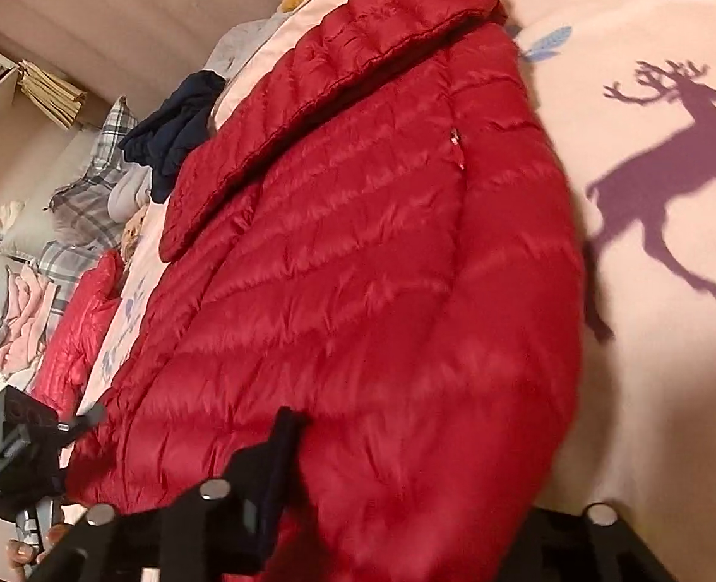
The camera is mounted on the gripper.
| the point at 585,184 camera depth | 0.118 m |
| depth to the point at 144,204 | 0.977 m |
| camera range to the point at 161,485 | 0.139 m |
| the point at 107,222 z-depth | 1.094 m |
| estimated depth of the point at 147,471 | 0.147 m |
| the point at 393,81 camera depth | 0.216 m |
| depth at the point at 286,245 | 0.187 m |
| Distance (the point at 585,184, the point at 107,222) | 1.352 m |
